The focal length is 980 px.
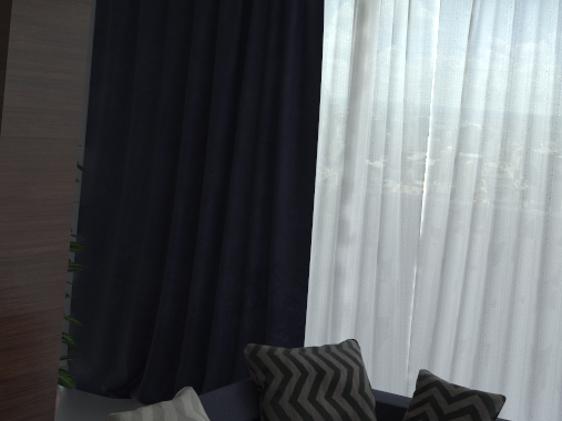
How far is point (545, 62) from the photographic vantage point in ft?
15.2

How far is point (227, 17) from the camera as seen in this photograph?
214 inches

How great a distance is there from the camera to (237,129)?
540cm

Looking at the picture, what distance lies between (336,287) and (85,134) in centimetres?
189

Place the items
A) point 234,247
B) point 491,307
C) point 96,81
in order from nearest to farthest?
1. point 491,307
2. point 234,247
3. point 96,81

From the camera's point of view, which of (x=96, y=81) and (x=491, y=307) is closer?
(x=491, y=307)

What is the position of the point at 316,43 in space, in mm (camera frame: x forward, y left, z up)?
(5171, -187, 889)

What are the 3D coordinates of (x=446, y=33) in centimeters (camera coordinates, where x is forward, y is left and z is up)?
(485, -83, 89)

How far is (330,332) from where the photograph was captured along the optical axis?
17.3ft

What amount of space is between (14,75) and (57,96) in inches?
10.2

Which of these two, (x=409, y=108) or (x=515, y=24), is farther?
(x=409, y=108)

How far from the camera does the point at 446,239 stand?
15.9ft

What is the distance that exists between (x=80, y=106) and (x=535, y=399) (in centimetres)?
252

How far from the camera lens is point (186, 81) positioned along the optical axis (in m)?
5.66

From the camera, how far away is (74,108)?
14.5 feet

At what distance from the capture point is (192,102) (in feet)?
18.2

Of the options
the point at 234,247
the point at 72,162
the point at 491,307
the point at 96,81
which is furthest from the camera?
the point at 96,81

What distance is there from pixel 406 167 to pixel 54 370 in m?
1.93

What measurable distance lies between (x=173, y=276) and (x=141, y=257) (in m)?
0.26

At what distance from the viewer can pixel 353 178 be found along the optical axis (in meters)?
5.16

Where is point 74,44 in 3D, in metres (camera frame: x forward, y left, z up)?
(4.37, 0.91, 0.74)

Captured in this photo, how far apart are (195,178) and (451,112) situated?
158cm

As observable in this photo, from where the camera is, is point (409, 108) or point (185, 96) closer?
point (409, 108)
